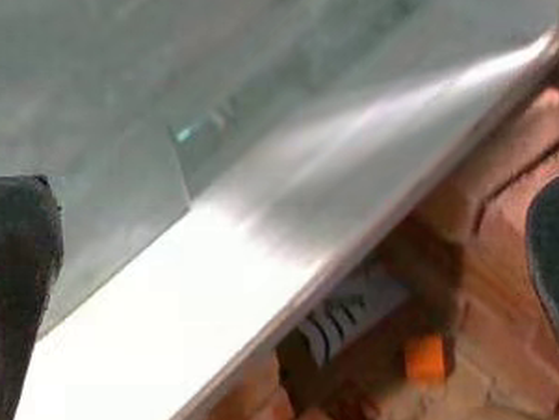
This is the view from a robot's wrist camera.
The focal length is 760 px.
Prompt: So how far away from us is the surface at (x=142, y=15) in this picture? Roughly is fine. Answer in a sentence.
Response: In this image, the depth of the surface at (x=142, y=15) is roughly 13in.

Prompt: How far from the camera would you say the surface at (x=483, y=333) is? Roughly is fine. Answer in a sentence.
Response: The surface at (x=483, y=333) has a depth from the camera of 23in.

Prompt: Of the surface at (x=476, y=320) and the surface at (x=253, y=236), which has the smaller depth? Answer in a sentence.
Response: Between the surface at (x=476, y=320) and the surface at (x=253, y=236), the lens is nearest to the surface at (x=253, y=236).

